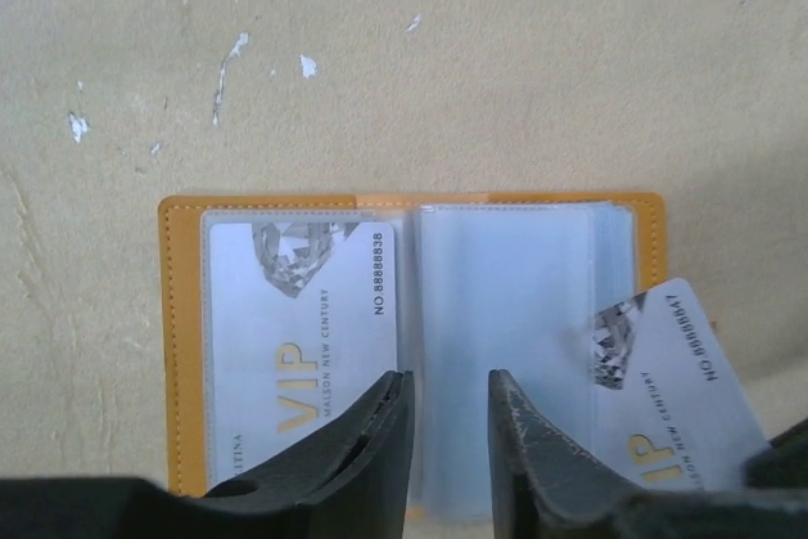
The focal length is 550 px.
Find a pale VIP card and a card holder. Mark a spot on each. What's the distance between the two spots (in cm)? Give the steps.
Pale VIP card: pixel (301, 338), depth ≈ 16.7 cm
Card holder: pixel (627, 212), depth ≈ 17.6 cm
Offset across the image ≈ 10.9 cm
Depth offset = 17.6 - 16.7 = 0.9 cm
Straight-line distance = √(offset across the image² + depth offset²) = √(10.9² + 0.9²) = 10.9 cm
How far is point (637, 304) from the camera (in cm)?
14.8
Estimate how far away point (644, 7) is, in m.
0.189
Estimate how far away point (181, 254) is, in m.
0.169
